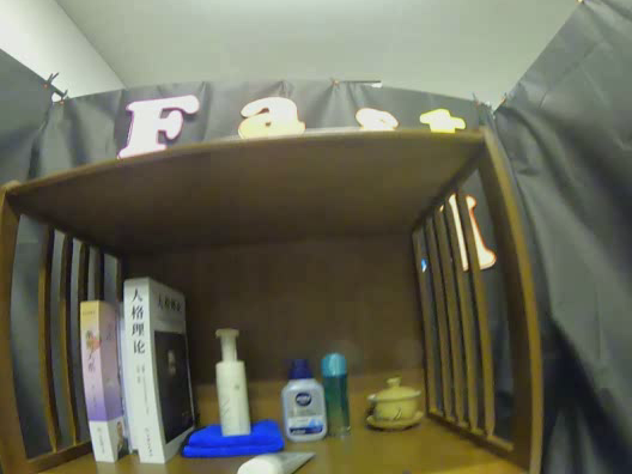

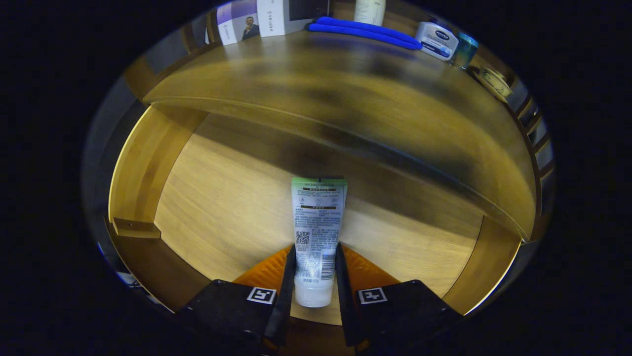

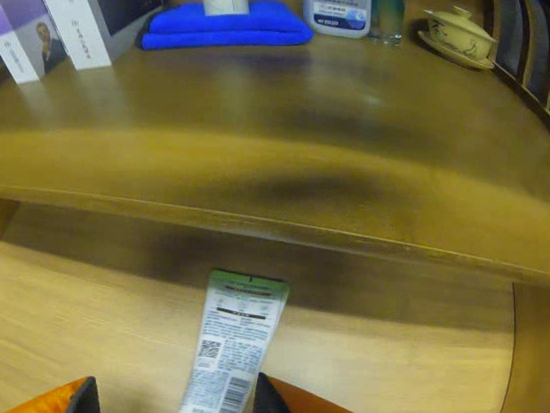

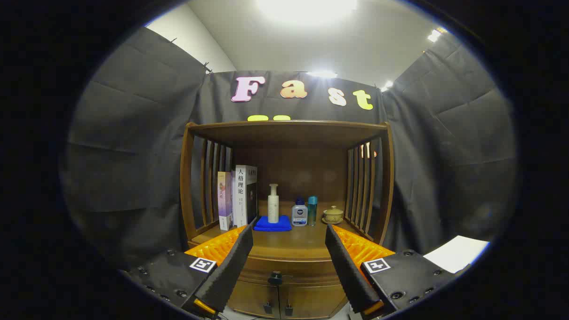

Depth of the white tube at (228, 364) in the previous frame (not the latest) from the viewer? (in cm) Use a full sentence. Relative to the camera, the white tube at (228, 364) in the previous frame (not the latest) sits at a depth of 18.3 cm.
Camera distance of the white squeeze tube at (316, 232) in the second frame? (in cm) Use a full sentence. From where the picture was taken, the white squeeze tube at (316, 232) in the second frame is about 12.3 cm away.
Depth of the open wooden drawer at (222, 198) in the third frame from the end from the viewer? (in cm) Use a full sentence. Relative to the camera, the open wooden drawer at (222, 198) in the third frame from the end sits at a depth of 16.8 cm.
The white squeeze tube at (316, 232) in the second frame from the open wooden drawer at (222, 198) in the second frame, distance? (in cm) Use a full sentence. A straight line from the white squeeze tube at (316, 232) in the second frame to the open wooden drawer at (222, 198) in the second frame would be 12.5 cm long.
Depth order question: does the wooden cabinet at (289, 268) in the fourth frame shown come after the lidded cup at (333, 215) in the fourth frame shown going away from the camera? No.
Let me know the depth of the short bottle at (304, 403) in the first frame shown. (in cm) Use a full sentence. The short bottle at (304, 403) in the first frame shown appears at a camera distance of 49.7 cm.
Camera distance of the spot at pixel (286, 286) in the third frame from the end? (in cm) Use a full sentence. The distance from the camera to the spot at pixel (286, 286) in the third frame from the end is 7.8 cm.
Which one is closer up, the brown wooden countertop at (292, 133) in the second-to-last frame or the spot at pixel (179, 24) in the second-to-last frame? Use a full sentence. Between the brown wooden countertop at (292, 133) in the second-to-last frame and the spot at pixel (179, 24) in the second-to-last frame, the one closer to the camera is the brown wooden countertop at (292, 133) in the second-to-last frame.
